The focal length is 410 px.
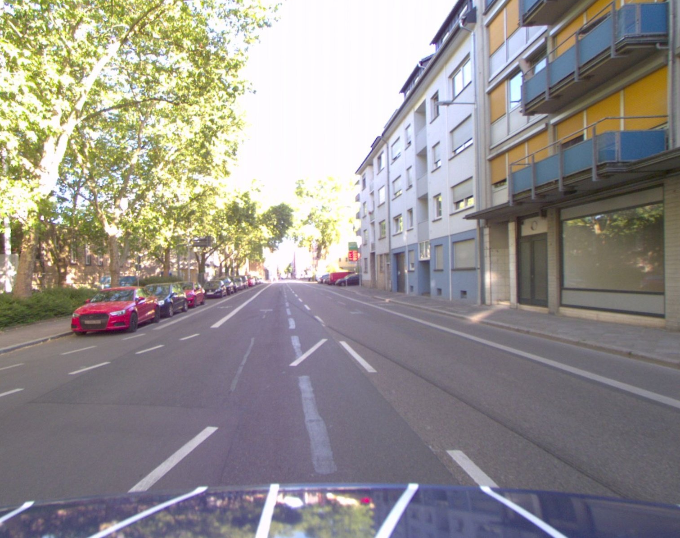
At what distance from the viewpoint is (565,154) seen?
1152 centimetres

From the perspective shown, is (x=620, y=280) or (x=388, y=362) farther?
(x=620, y=280)

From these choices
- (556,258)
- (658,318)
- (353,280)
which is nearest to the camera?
(658,318)

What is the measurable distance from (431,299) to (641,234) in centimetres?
1071

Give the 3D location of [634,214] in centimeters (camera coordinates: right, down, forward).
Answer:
(737, -137, 1194)

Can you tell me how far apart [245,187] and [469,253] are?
19.0m

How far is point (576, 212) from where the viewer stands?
13.5 meters

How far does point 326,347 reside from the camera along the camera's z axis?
949cm

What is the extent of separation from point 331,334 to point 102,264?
1972 inches

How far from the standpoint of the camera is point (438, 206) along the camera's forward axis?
79.6 feet

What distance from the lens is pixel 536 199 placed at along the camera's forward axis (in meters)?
12.7

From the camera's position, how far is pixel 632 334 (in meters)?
10.8

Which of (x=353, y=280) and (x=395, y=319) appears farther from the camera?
(x=353, y=280)

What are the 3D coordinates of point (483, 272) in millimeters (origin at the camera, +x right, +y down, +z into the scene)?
(5898, 182, 18770)

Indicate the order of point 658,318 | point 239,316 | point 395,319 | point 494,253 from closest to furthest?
point 658,318, point 395,319, point 239,316, point 494,253

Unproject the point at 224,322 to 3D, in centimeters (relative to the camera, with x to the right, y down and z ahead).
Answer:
(-432, 197, 1449)

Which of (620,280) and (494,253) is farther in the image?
(494,253)

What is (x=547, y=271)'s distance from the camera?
48.7 feet

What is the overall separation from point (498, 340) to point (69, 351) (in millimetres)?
10765

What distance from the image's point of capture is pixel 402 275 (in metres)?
32.2

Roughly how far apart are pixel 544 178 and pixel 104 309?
514 inches

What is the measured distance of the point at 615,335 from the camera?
10777 millimetres

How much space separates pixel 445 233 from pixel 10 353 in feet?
64.6
